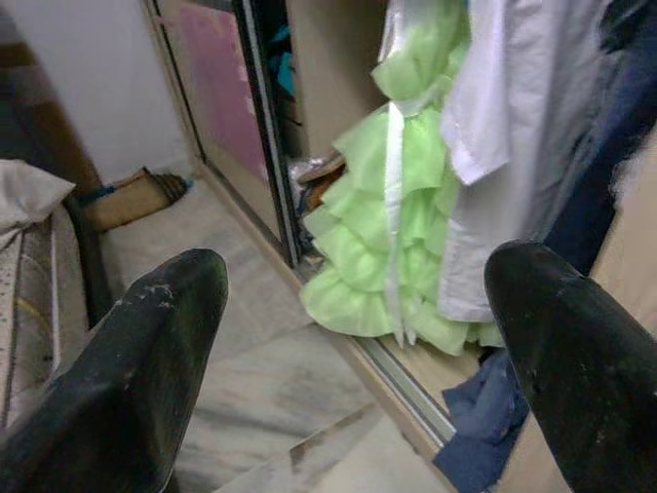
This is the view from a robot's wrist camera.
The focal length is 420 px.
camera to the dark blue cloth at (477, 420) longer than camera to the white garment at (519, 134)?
Yes.
